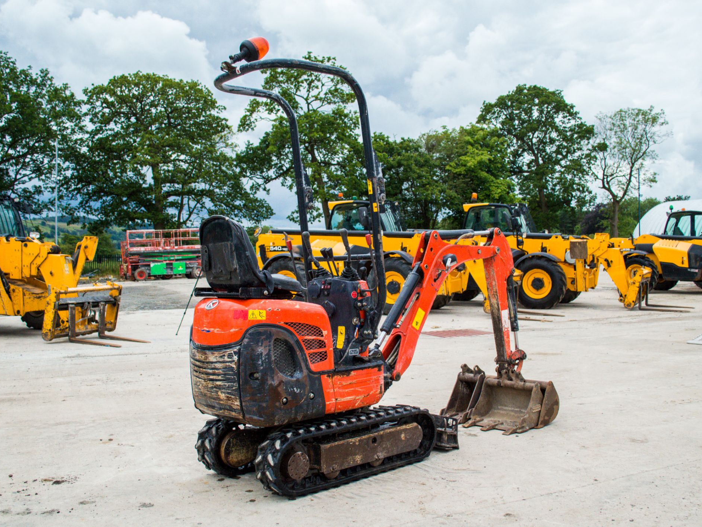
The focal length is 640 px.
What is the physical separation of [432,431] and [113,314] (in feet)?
27.7

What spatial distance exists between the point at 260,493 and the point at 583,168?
1887 inches

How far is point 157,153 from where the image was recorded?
1504 inches

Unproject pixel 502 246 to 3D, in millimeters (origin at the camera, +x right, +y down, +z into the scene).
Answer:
(1400, -155, 5937)

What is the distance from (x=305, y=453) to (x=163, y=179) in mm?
36399

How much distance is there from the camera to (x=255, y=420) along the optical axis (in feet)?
13.2

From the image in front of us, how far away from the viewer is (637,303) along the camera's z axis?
1519cm

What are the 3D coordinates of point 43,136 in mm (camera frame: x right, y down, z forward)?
(-18448, -7606, 38448)

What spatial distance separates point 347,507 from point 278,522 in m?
0.45

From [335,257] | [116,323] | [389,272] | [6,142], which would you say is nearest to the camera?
[335,257]

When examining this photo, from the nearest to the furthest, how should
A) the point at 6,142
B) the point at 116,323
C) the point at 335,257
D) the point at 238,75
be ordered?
the point at 238,75 < the point at 335,257 < the point at 116,323 < the point at 6,142

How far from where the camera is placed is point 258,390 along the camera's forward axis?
4.02 meters

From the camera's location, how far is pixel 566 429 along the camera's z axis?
557cm

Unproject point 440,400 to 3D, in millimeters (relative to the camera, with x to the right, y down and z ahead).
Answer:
(925, 1409, 6617)

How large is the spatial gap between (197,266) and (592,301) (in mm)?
21668

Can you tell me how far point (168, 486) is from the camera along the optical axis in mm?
4419

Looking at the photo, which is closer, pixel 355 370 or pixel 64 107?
pixel 355 370

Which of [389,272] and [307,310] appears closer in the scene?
[307,310]

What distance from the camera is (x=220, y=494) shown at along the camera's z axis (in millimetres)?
4274

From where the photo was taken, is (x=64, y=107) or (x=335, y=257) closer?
(x=335, y=257)

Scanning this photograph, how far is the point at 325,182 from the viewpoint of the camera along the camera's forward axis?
3475 cm

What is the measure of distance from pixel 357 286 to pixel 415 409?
109cm

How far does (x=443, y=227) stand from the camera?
3903 cm
